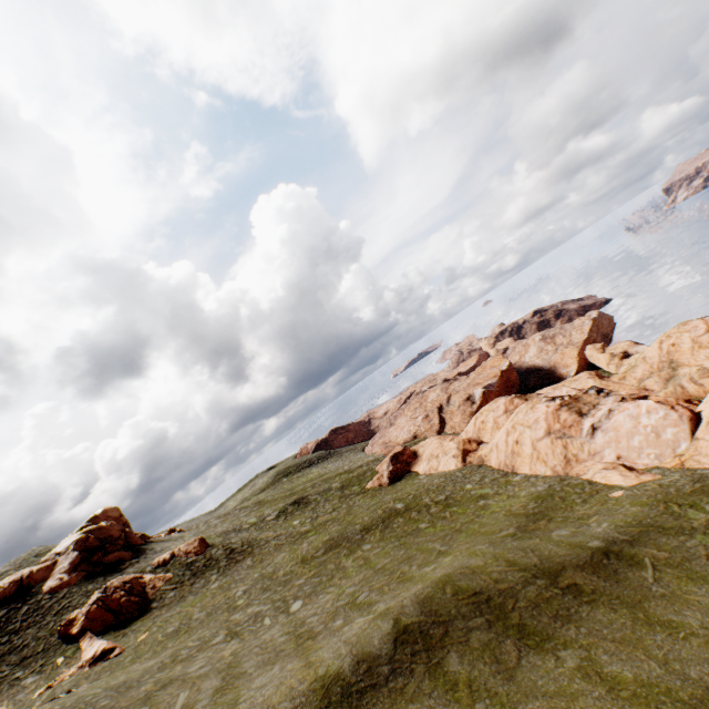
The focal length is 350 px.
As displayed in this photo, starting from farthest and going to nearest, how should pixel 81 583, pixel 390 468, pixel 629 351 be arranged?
1. pixel 629 351
2. pixel 390 468
3. pixel 81 583

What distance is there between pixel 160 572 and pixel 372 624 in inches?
1208

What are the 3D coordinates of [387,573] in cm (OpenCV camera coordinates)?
(207, 1388, 2248)

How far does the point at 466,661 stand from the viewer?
38.9 ft

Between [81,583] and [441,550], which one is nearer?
[441,550]

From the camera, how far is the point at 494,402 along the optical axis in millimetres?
52406

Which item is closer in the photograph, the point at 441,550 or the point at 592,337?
the point at 441,550

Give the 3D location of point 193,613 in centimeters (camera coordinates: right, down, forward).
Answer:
(-1273, 2043, 2800)

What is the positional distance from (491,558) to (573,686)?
7.22 metres

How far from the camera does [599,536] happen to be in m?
17.9

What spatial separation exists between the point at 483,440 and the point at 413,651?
39263 mm

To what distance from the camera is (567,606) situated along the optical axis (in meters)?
13.5

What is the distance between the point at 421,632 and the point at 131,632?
27447mm

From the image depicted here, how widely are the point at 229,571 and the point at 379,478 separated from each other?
23.4 meters

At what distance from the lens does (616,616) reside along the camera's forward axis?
492 inches

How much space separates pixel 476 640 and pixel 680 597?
743 cm

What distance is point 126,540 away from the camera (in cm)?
4288

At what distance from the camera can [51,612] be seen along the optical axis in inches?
1241

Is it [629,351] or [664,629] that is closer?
[664,629]

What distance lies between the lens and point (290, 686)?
40.4 ft

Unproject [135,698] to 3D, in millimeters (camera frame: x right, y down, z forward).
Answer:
(-9764, 15351, 15820)

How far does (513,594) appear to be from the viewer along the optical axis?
14523 mm

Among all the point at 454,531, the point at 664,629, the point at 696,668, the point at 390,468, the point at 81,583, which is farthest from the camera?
the point at 390,468
